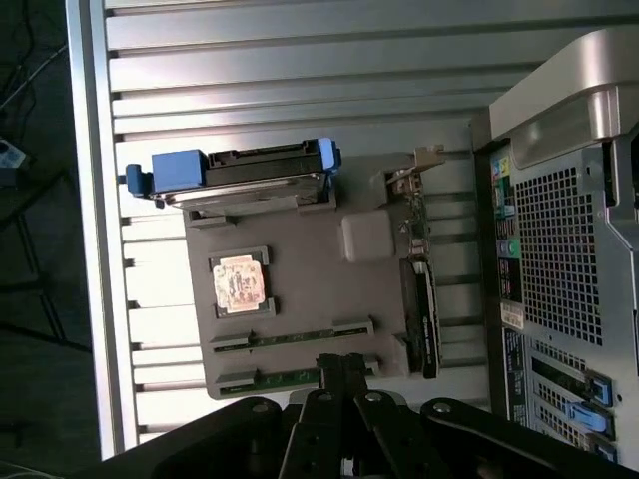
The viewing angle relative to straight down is 1 degree.
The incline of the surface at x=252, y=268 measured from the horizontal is 5 degrees.
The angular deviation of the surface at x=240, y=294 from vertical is 88 degrees.
